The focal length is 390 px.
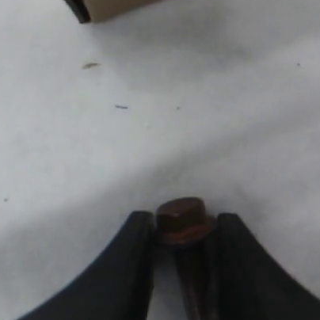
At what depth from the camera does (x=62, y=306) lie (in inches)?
2.83

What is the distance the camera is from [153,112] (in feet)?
0.420

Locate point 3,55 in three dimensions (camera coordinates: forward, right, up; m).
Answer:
(0.126, -0.050, 0.033)

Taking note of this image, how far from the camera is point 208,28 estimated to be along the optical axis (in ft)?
0.416

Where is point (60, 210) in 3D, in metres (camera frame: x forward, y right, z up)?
(0.129, -0.032, -0.016)

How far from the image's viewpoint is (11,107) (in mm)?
127

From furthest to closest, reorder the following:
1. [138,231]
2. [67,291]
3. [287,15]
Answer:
[287,15], [138,231], [67,291]

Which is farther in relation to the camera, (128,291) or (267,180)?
(267,180)

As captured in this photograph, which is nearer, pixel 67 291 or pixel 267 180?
pixel 67 291

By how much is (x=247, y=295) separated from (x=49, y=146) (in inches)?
3.08

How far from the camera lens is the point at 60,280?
0.424ft

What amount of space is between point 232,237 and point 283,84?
5.8 cm

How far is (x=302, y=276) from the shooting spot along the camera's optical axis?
0.131 m

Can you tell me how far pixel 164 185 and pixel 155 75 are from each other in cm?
3.6

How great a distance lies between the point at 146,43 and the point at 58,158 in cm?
4.7

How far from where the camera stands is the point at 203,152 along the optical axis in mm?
129

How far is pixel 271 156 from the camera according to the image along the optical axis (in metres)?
0.130
